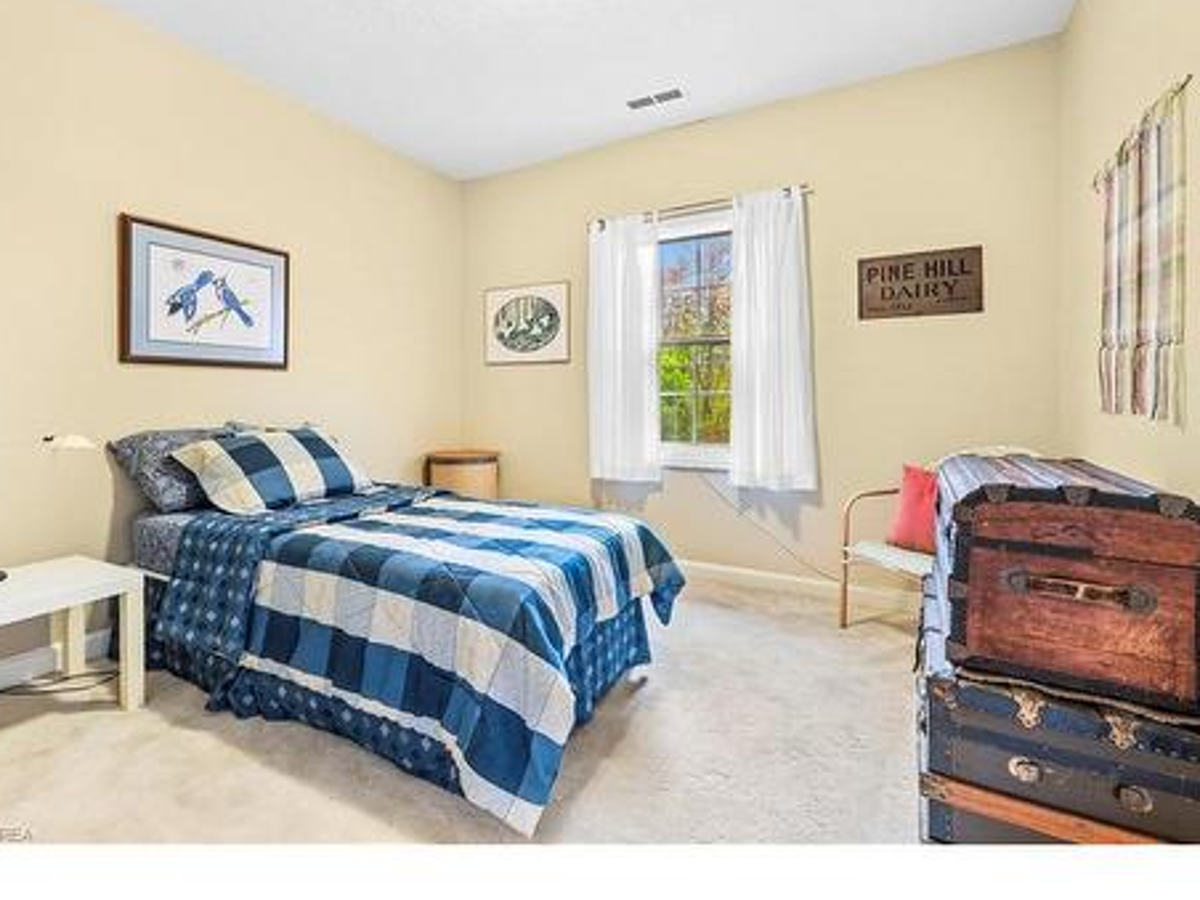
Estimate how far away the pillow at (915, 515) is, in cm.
264.3
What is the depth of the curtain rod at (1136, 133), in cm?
177.0
